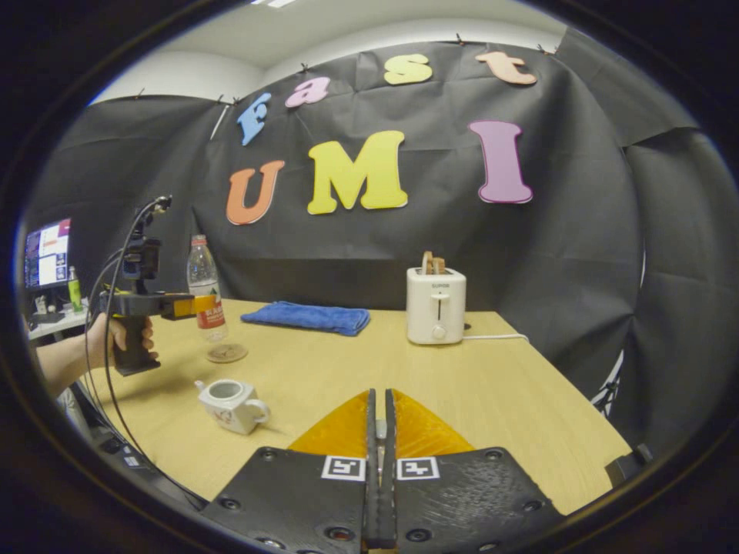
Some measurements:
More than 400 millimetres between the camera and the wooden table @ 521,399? No.
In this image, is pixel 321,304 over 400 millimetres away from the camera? Yes.
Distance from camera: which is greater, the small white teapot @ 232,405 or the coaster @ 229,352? The coaster.
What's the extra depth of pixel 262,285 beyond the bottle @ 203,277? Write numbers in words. Five hundred twenty-four millimetres.
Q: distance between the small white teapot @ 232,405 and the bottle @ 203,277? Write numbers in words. Two hundred forty-six millimetres.
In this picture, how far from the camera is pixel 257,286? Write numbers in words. Eight hundred seventy millimetres.
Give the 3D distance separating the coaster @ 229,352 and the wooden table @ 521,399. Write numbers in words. Five hundred twenty-five millimetres.
